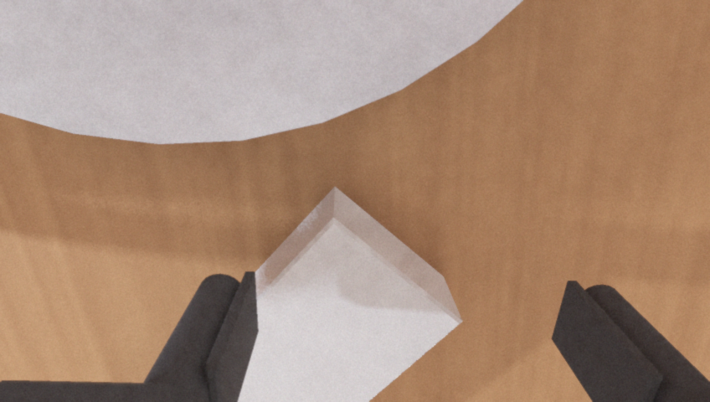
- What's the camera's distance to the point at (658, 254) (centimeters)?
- roughly 12.0 cm
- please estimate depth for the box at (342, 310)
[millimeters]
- roughly 98 mm
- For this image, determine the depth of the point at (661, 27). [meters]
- roughly 0.098 m
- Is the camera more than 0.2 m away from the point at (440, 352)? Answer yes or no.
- no
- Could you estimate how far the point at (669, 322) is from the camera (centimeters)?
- roughly 12.9 cm
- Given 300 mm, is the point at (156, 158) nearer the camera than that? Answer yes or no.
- yes
